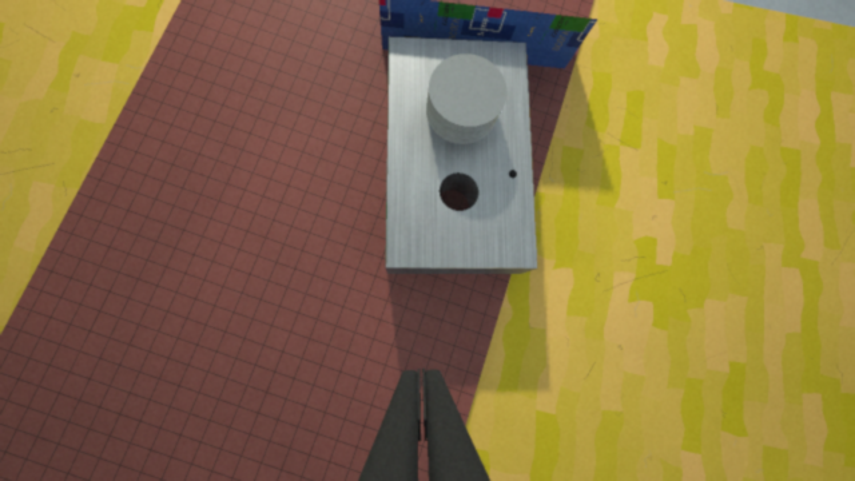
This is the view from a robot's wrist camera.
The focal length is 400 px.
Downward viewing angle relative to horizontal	79 deg
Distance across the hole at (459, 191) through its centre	2.1 cm
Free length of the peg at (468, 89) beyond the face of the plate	2.1 cm
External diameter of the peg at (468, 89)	4.0 cm
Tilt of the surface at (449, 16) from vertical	0 deg
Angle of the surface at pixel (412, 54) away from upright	90 deg
